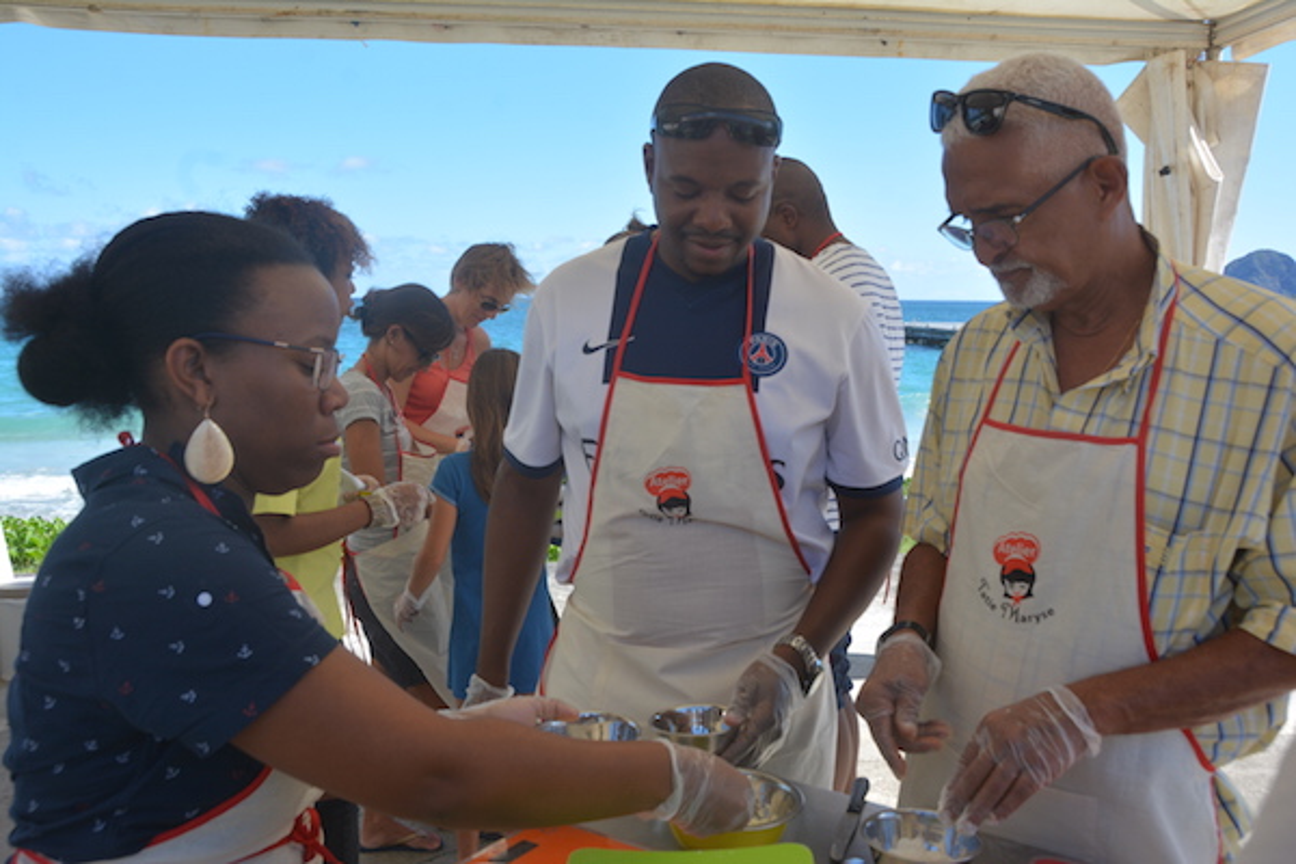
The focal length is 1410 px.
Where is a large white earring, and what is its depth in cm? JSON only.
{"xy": [208, 452], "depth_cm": 119.2}
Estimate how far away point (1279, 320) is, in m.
1.336
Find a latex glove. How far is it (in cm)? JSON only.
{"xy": [1018, 757], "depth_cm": 130.9}
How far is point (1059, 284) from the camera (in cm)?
142.7
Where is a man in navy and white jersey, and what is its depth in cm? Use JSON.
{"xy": [703, 452], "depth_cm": 157.4}
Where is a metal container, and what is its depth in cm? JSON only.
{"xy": [763, 815], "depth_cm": 139.2}
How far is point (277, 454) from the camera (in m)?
1.265
